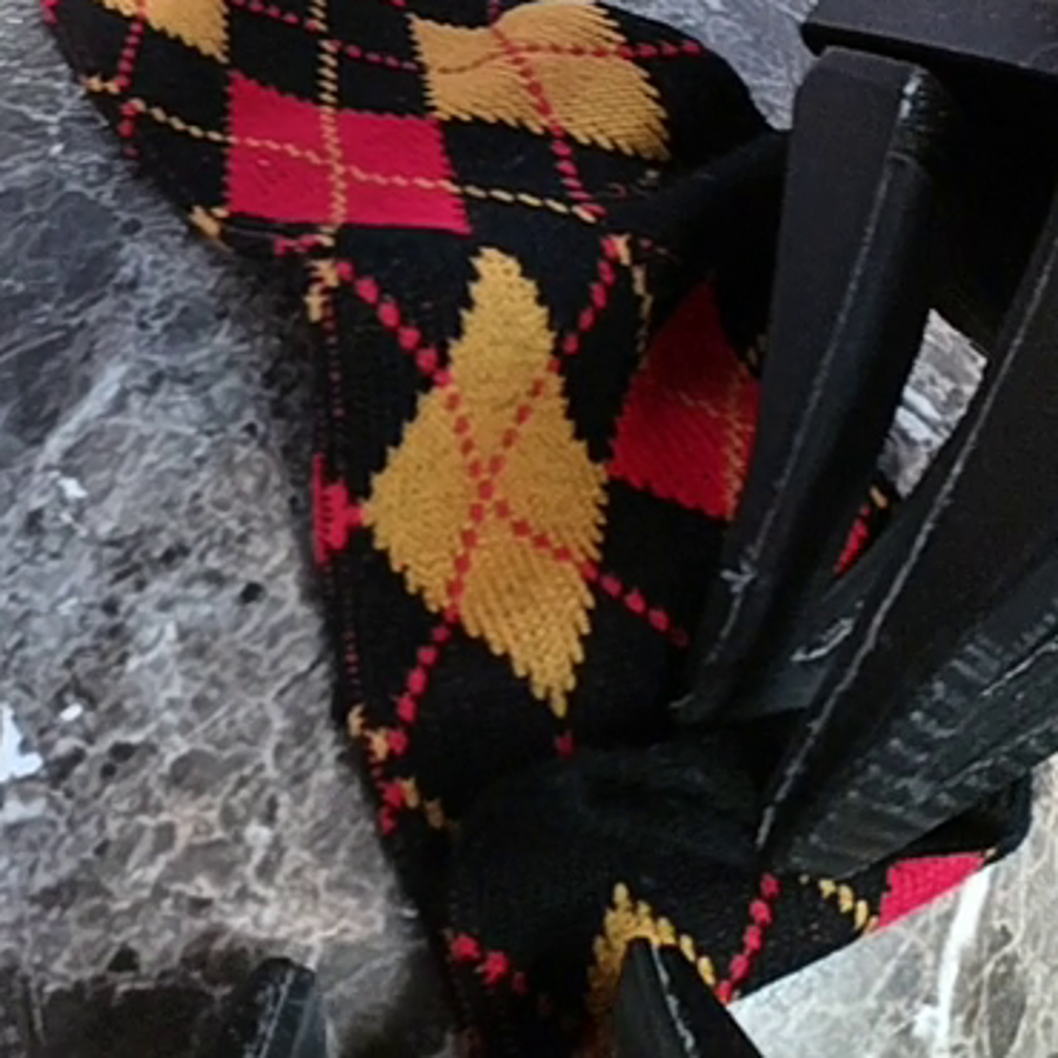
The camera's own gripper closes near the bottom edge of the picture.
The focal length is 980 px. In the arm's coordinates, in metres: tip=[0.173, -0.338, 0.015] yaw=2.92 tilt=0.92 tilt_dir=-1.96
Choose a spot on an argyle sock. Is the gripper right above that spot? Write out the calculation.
Argyle sock: at (521, 193)
Where the gripper would land: (468, 1013)
Offset right in the image ≈ 0.008 m
Offset up in the image ≈ 0.106 m
Image right, in the arm's axes = (cos(yaw), sin(yaw)) = (cos(2.92), sin(2.92)) = (-0.976, 0.220)
Image up, in the arm's axes = (-sin(yaw), cos(yaw)) = (-0.220, -0.976)
Move = offset right × image right + offset up × image up = 0.008 × (-0.976, 0.220) + 0.106 × (-0.220, -0.976) = (-0.031, -0.102) m
Target = tip + move = (0.173, -0.338) + (-0.031, -0.102) = (0.142, -0.440) m
Distance to move = √((-0.031)² + (-0.102)²) = 0.107 m
Lined up (within 0.02 m)? 0.107 ≥ 0.02, so no
